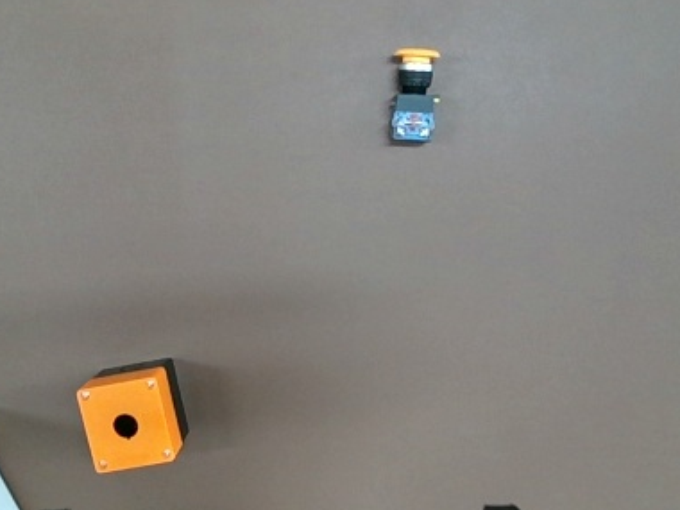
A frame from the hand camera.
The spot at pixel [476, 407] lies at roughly 0.649 m from the camera.
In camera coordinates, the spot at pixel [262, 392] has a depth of 0.647 m.
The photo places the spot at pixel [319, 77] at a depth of 0.612 m.
